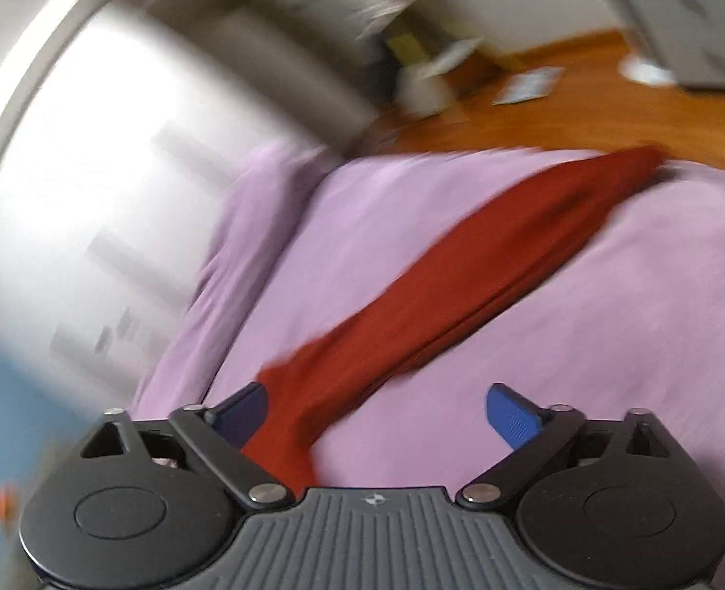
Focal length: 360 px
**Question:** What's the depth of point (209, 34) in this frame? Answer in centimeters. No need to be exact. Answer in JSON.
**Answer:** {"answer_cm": 283}

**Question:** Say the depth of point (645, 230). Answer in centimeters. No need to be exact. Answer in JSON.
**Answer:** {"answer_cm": 17}

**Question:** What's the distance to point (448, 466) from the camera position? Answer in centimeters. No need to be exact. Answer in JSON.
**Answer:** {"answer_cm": 20}

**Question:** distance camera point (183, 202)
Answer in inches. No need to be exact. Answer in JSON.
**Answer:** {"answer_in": 81}

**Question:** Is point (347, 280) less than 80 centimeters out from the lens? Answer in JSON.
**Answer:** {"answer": true}

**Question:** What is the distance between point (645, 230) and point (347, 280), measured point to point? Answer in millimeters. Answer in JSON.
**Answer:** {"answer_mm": 383}

